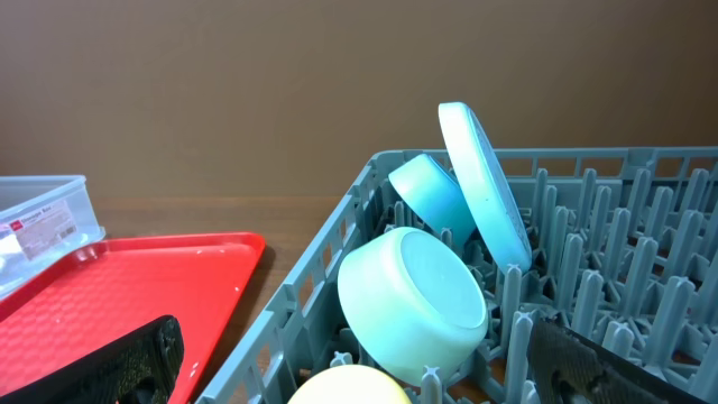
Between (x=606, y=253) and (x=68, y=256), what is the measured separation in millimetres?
679

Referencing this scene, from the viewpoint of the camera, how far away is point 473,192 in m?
0.278

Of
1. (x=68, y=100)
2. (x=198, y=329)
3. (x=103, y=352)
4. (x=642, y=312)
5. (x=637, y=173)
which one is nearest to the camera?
(x=103, y=352)

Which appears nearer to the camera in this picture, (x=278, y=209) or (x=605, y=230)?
(x=605, y=230)

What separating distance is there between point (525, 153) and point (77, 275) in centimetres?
62.0

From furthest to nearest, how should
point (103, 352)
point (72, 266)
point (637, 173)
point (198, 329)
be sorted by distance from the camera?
point (72, 266) > point (637, 173) > point (198, 329) > point (103, 352)

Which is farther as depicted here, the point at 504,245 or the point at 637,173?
the point at 637,173

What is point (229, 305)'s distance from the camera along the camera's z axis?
15.95 inches

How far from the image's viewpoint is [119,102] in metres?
0.668

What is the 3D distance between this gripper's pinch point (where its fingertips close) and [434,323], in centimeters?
14.4

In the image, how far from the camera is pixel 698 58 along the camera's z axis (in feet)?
1.588

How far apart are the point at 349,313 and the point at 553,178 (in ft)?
1.198

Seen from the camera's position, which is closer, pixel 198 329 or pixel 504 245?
pixel 504 245

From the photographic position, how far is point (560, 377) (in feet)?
0.267

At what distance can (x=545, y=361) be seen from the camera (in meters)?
0.087

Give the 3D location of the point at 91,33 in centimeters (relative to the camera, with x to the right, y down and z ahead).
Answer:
(-45.7, -29.0, 62.3)

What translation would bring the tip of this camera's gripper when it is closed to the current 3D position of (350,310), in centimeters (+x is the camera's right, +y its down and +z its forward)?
(-0.3, 4.0, 15.3)

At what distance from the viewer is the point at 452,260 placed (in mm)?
286

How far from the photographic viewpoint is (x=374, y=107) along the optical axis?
58.9 cm

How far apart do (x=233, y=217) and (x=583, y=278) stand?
0.519 meters

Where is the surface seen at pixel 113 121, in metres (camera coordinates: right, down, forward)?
(-0.460, -0.151, 0.688)

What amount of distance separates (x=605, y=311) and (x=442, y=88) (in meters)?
0.370

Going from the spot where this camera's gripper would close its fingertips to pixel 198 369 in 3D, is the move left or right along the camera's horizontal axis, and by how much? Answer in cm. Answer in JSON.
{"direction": "left", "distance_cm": 13.9}

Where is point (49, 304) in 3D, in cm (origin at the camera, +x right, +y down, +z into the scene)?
(-37.0, 12.6, 43.7)

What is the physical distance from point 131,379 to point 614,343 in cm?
27.4

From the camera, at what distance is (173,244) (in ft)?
1.759

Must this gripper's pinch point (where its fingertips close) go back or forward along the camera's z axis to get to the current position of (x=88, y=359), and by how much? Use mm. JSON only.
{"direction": "back", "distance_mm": 28}
